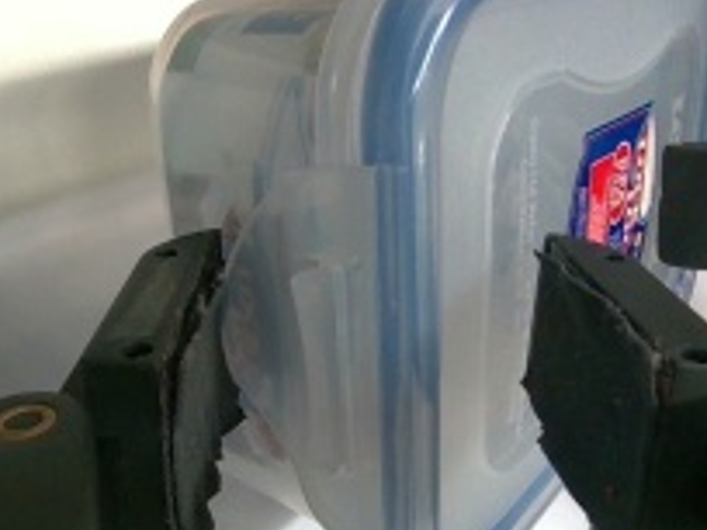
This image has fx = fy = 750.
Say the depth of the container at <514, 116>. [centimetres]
Approximately 9.4 centimetres
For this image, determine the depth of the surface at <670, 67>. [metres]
Approximately 0.143 metres
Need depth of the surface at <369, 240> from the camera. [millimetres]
Approximately 80 millimetres
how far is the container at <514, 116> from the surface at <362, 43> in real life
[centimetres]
Approximately 2.6 centimetres
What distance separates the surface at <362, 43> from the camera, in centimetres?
Approximately 7.6 centimetres
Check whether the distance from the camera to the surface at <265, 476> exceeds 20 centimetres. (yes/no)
No
